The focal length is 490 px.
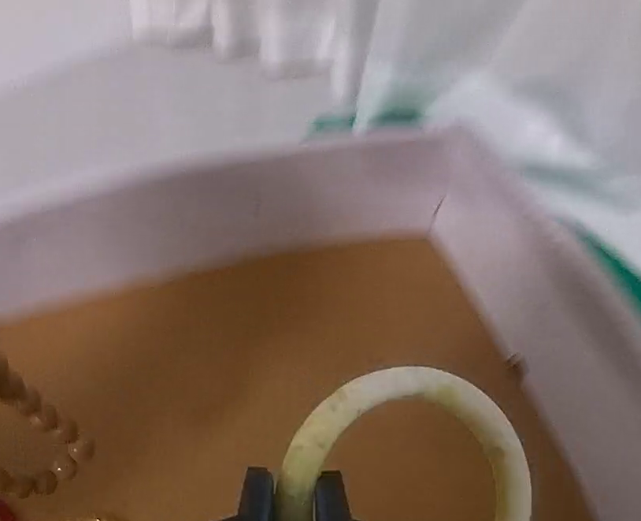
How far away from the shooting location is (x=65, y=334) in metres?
0.312

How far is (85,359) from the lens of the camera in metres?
0.298

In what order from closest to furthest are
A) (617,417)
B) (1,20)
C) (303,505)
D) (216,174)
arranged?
1. (303,505)
2. (617,417)
3. (216,174)
4. (1,20)

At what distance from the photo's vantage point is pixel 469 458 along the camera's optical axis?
259 millimetres

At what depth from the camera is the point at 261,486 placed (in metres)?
0.104

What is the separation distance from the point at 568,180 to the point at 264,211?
0.277 m

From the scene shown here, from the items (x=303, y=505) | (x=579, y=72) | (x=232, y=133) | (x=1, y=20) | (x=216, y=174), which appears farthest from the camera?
(x=1, y=20)

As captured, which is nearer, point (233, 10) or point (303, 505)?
point (303, 505)

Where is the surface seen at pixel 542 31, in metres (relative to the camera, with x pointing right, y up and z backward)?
(0.203, 0.220, -0.380)

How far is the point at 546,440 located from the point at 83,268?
33.6 cm

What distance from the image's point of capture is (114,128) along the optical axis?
22.38 inches

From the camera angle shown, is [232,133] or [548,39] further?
[232,133]

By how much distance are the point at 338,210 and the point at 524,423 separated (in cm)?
20.0

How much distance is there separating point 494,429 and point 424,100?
17.67 inches

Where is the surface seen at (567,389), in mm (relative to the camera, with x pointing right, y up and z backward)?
(145, -69, -249)

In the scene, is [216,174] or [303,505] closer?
[303,505]

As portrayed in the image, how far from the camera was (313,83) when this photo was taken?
0.653 meters

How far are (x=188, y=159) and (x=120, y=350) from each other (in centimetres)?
13.5

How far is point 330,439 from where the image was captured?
120 mm

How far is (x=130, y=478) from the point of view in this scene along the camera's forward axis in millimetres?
240

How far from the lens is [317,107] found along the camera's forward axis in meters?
0.597

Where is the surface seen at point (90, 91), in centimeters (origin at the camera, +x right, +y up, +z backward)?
(-35.1, 28.1, -67.0)

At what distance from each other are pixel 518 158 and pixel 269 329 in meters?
0.288
